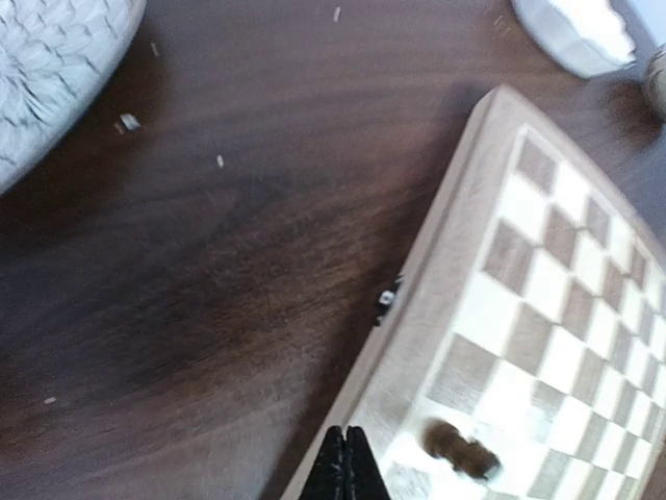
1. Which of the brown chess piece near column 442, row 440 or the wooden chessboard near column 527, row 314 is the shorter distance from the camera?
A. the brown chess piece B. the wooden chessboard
A. the brown chess piece
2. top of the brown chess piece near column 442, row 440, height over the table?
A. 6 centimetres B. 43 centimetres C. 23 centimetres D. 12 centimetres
A. 6 centimetres
